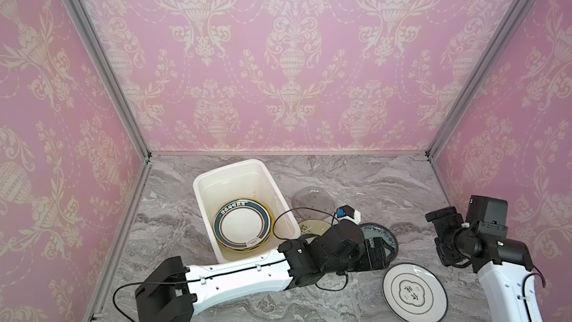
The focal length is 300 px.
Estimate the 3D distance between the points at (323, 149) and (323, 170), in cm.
12.4
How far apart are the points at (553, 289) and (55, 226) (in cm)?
127.0
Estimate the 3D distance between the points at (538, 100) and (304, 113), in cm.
67.0
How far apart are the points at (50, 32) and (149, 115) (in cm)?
41.0
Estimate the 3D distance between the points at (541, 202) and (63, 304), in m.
1.283
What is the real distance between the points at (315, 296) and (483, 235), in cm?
48.2
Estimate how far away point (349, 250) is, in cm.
55.9
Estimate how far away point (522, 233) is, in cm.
83.2
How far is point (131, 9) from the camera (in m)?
0.845
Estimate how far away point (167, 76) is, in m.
1.006
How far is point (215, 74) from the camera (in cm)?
99.5
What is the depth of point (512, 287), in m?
0.468
